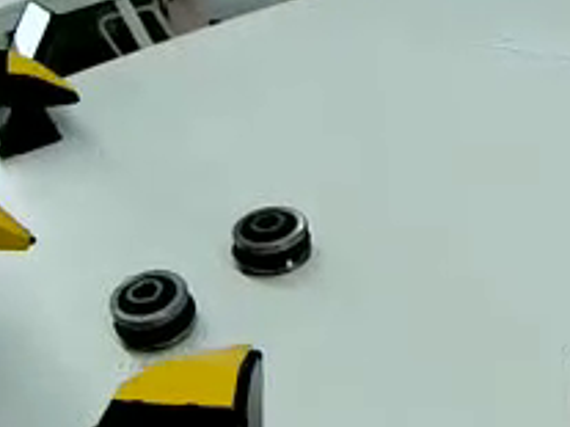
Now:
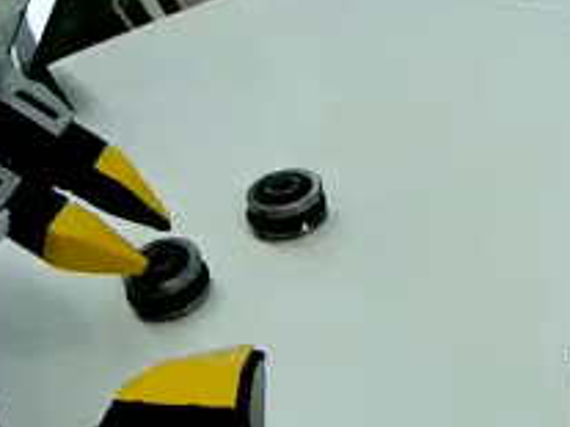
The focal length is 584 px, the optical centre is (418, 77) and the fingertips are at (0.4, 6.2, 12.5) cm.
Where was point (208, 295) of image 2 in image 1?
[194, 329]
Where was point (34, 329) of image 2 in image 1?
[21, 350]
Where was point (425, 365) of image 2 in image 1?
[411, 395]
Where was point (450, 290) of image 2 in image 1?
[433, 325]
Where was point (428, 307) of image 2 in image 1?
[412, 340]
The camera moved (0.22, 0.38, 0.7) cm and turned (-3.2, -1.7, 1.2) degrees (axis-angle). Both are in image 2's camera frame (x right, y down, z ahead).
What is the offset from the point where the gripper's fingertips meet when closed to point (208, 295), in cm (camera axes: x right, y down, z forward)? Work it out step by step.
Match in image 1: (194, 329)
Lens distortion: too large to triangulate
Depth ≈ 25.0 cm
Right of the camera ≈ -9.9 cm
Down from the camera ≈ 10.3 cm
From the fingertips = (right, down, depth) − fingertips = (-9.9, 10.3, 25.0) − (0.4, 6.2, 12.5) = (-10.3, 4.1, 12.5) cm
Would closing now pinch that exact spot? no
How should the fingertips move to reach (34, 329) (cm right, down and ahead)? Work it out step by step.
Match in image 1: (21, 350)
Lens distortion: too large to triangulate
Depth ≈ 22.4 cm
Right of the camera ≈ -19.1 cm
Down from the camera ≈ 12.5 cm
From the fingertips = (right, down, depth) − fingertips = (-19.1, 12.5, 22.4) − (0.4, 6.2, 12.5) = (-19.5, 6.3, 9.9) cm
Would closing now pinch that exact spot? no
